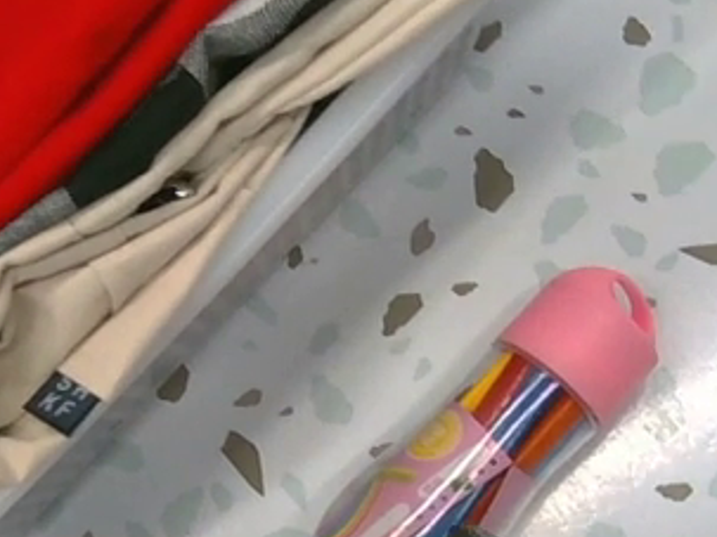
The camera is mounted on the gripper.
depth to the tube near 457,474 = 27.6 centimeters
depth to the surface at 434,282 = 34.5 centimeters
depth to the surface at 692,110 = 34.9 centimeters
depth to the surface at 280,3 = 22.5 centimeters
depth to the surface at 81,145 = 21.3 centimeters
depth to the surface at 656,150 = 34.6 centimeters
